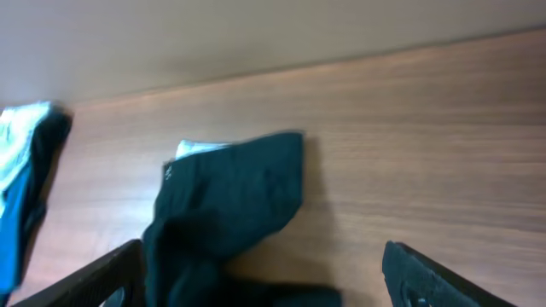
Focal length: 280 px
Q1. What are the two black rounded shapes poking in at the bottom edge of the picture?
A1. They look like the fingers of the gripper carrying the camera.

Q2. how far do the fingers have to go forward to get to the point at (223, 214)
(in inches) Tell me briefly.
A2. 9.5 inches forward.

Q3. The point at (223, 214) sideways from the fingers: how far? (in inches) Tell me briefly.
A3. Maybe 2.6 inches to the left.

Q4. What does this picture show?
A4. A rumpled dark cloth lies on a brown wood-look surface in front of a pale wall, with more blue and white fabric at the left edge and two black gripper fingers at the bottom.

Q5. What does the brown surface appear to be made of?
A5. Wood or wood-look material

